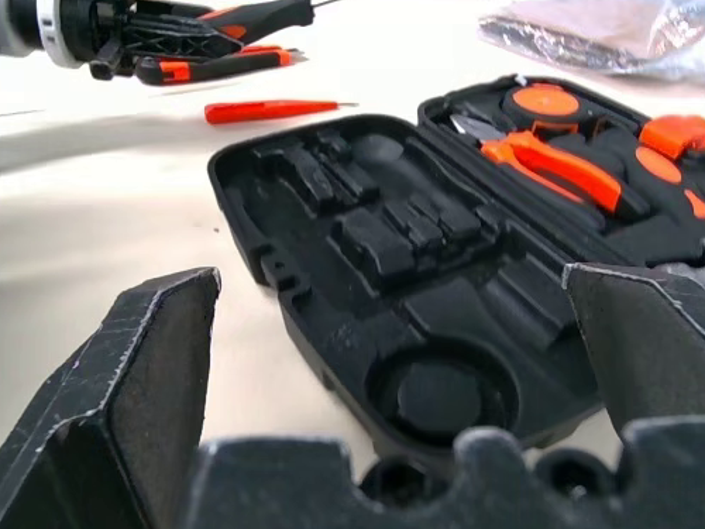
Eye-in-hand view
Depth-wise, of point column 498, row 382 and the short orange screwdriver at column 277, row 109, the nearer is point column 498, row 382.
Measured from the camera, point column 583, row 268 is 10 cm away.
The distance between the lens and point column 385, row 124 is 37 cm.
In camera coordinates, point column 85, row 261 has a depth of 31 cm.
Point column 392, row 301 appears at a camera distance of 27 cm.
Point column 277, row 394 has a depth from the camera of 25 cm.
